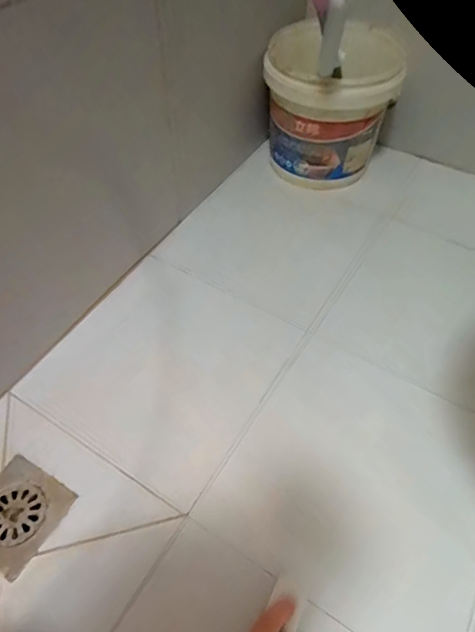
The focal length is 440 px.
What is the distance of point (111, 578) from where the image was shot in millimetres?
467

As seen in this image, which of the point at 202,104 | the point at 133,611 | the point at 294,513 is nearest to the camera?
the point at 133,611

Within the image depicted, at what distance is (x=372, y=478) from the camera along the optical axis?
21.05 inches

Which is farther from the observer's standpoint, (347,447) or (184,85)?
(184,85)

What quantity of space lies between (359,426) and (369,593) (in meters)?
0.185

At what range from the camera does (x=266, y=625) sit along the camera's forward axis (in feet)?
1.273

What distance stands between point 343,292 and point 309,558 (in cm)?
36.7

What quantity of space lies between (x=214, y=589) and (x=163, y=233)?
529mm

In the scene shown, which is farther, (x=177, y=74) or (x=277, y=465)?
(x=177, y=74)

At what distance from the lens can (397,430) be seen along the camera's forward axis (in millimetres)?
564

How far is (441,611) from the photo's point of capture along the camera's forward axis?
448mm

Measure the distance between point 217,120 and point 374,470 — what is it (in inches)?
23.09

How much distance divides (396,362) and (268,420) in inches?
7.91

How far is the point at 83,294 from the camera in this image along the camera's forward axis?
625mm

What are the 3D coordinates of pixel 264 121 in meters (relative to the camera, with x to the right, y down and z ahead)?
(0.050, -0.365, 0.829)

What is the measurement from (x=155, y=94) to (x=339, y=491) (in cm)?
57.3

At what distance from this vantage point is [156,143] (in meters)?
0.669

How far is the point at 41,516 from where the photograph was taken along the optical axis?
0.508m

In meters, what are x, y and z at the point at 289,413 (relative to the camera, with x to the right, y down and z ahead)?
(0.068, 0.127, 0.576)

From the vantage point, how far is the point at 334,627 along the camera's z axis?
0.446 meters

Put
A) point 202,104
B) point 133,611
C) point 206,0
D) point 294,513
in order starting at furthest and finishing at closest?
1. point 202,104
2. point 206,0
3. point 294,513
4. point 133,611

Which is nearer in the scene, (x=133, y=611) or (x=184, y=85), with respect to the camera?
(x=133, y=611)

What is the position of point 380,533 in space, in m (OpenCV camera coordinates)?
(0.162, 0.247, 0.501)
